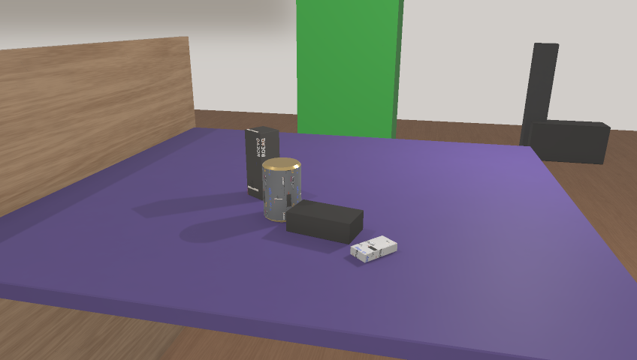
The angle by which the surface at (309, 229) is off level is 90°.
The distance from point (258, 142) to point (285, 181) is 0.14 m.
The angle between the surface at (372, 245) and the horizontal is 0°.
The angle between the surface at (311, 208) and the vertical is 90°.
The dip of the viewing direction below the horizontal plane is 19°.
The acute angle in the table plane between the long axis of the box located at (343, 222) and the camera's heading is 65°.
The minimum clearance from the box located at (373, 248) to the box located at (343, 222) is 0.03 m.
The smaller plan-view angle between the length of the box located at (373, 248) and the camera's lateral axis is 36°.
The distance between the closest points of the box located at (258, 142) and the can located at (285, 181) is 0.05 m.
